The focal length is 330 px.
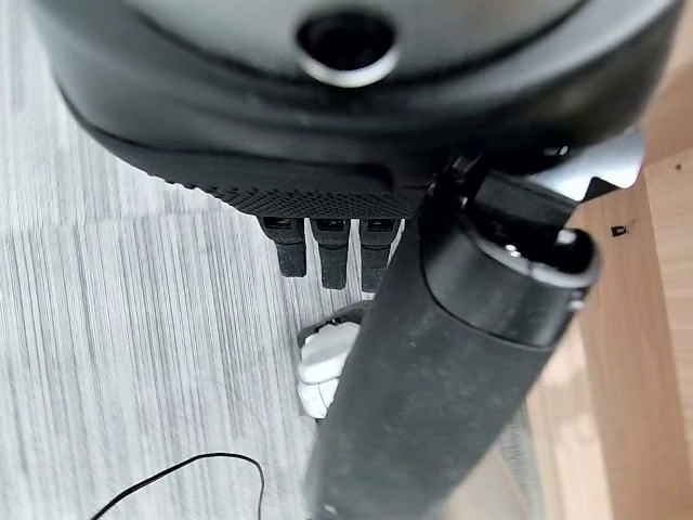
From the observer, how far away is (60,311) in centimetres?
60.3

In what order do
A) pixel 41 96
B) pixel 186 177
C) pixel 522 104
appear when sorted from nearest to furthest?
1. pixel 522 104
2. pixel 186 177
3. pixel 41 96

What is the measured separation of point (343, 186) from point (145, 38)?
4.2cm

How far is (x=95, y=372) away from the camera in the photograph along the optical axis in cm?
60.8

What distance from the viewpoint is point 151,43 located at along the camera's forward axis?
0.05m

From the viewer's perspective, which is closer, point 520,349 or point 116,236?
point 520,349

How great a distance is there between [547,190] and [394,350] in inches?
1.72

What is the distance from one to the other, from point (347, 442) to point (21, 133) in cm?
87.5

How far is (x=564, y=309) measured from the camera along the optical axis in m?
0.06

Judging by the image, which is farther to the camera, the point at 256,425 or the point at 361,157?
the point at 256,425

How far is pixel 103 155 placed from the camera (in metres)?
0.63

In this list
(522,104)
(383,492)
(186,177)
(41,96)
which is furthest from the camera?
(41,96)

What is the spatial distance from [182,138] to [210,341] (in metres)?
0.65

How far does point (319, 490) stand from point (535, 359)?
0.09 m

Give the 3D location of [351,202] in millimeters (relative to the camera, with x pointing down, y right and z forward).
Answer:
(-19, -3, 86)

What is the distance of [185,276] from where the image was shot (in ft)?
2.09

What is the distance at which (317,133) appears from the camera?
0.198ft

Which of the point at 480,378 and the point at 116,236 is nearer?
the point at 480,378

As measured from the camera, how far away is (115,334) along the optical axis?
2.021ft

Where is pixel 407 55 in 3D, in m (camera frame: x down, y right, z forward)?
(-0.033, 0.007, 0.050)

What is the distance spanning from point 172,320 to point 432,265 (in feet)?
2.26

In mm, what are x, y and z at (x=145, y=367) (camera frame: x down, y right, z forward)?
(181, -410, 620)

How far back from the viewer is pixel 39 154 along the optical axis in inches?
23.95
